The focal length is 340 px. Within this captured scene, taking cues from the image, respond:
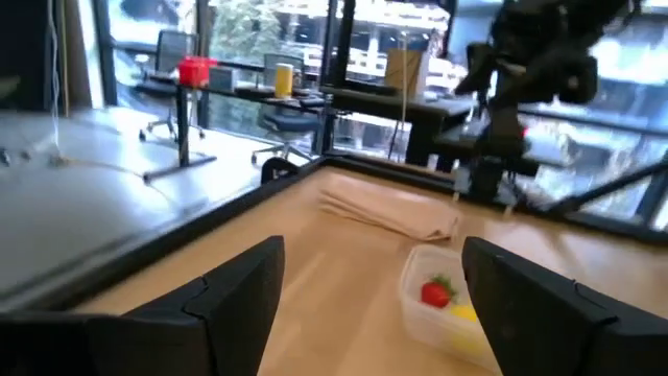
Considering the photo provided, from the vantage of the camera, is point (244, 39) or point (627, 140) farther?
point (244, 39)

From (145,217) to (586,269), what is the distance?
2.400 meters

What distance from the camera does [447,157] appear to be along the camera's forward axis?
1039mm

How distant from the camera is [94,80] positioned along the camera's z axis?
4157 mm

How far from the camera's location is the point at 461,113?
1.161 meters

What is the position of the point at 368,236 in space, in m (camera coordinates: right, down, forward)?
(0.047, 0.067, 0.505)

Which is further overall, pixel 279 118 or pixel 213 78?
pixel 279 118

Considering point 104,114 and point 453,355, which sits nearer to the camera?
point 453,355

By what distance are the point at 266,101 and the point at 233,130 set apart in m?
2.059

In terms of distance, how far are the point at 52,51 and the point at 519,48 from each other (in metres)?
4.757

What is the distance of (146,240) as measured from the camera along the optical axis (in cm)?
38.3

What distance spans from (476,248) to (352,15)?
1.189m

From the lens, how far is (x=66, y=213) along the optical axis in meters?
2.161

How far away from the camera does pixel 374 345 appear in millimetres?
310

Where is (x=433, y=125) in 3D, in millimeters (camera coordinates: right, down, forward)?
(297, -202, 1037)

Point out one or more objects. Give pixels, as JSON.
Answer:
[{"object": "tupperware", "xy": [449, 303]}]

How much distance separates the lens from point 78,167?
2.855m

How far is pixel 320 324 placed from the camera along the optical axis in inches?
12.85
